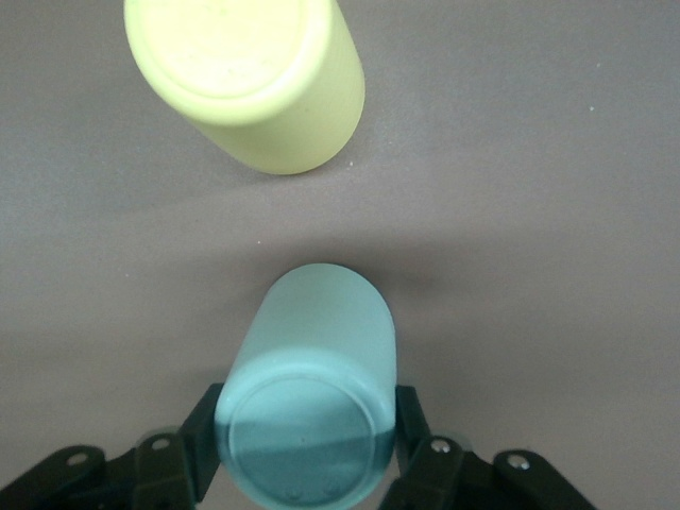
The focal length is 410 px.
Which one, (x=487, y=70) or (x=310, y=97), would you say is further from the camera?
(x=487, y=70)

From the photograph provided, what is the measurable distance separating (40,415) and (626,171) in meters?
0.32

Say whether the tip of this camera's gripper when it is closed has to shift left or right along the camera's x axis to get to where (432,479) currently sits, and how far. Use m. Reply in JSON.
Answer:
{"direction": "right", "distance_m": 0.032}

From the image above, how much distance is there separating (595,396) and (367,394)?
14.7 cm

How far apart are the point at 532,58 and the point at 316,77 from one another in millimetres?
122

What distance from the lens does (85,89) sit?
0.631 ft

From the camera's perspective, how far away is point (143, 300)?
20.6cm

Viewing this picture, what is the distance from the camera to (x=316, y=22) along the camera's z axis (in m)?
0.11

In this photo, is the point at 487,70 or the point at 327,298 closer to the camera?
the point at 327,298

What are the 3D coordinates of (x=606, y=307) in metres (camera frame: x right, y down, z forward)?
(0.127, 0.025, 0.197)

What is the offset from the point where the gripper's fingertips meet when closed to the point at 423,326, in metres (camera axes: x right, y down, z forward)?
(0.050, -0.025, 0.038)

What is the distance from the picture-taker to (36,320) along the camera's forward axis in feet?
0.69

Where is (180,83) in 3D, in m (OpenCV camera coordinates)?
(-0.044, -0.046, 0.110)

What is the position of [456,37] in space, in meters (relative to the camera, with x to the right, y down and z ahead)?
(0.051, -0.098, 0.183)

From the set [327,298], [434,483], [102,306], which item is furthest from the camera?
[102,306]

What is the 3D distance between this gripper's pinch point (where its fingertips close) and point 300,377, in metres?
0.05

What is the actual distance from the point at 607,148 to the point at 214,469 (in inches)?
8.23

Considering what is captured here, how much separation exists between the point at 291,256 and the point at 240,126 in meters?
0.09

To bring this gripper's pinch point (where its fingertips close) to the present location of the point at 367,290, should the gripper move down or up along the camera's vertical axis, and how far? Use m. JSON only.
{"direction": "up", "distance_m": 0.044}

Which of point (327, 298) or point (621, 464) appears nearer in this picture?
point (327, 298)

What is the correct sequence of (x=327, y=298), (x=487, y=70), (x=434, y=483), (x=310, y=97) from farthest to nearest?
1. (x=487, y=70)
2. (x=327, y=298)
3. (x=310, y=97)
4. (x=434, y=483)

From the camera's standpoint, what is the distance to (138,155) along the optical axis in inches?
7.70

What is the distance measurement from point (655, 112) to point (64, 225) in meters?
0.28

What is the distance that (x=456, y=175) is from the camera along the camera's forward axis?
0.19m

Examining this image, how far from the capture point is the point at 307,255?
0.655ft

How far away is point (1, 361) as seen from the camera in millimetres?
213

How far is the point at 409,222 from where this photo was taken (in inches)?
7.68
